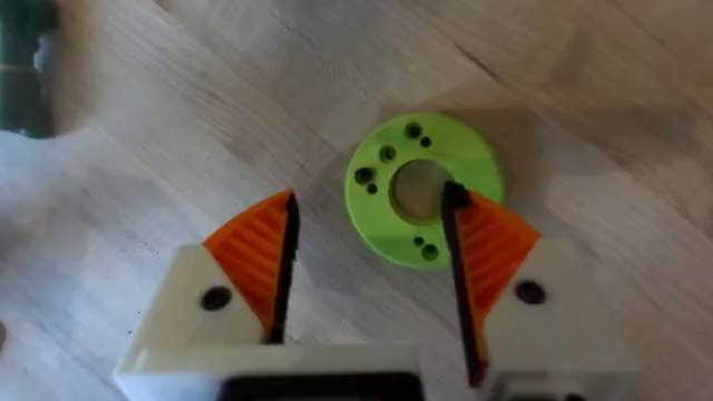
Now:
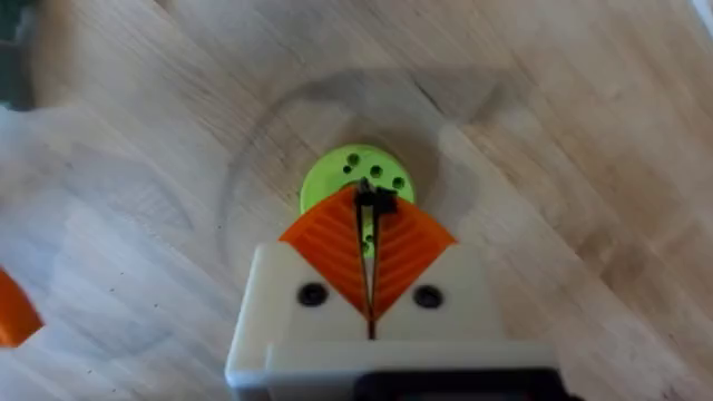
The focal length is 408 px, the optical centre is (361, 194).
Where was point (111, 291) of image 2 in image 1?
[128, 332]
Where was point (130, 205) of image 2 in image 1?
[143, 232]
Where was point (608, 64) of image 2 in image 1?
out of view
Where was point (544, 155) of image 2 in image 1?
[667, 122]
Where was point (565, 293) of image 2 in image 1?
out of view
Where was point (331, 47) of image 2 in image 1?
[348, 21]
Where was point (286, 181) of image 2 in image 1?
[308, 190]
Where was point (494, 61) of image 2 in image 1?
[568, 2]
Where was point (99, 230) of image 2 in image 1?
[114, 261]
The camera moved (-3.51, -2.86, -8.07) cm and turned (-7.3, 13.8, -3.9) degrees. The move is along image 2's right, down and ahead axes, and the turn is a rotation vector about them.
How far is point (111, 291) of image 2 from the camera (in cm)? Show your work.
Same point in image 1: (128, 332)
Lens distortion: small
With the camera's turn undone = (128, 332) rotated by (7.3, -13.8, 3.9) degrees = (-23, 275)
Shift in x = -23 − 111 = -134 px
Pixels from centre = -23 − 361 = -384 px
Depth = (focal length × move right − pixels from centre × move ahead) ÷ shift = (408 × (-3.51) − (-384) × (-8.07)) ÷ (-134) = (-1432.08 − 3098.88) ÷ (-134) = -4530.96 ÷ (-134) = 33.8 cm
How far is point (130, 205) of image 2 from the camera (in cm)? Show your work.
Same point in image 1: (143, 232)
Lens distortion: small
With the camera's turn undone = (143, 232) rotated by (7.3, -13.8, 3.9) degrees = (-5, 160)
Shift in x = -5 − 130 = -135 px
Pixels from centre = -5 − 361 = -366 px
Depth = (focal length × move right − pixels from centre × move ahead) ÷ shift = (408 × (-3.51) − (-366) × (-8.07)) ÷ (-135) = (-1432.08 − 2953.62) ÷ (-135) = -4385.7 ÷ (-135) = 32.5 cm
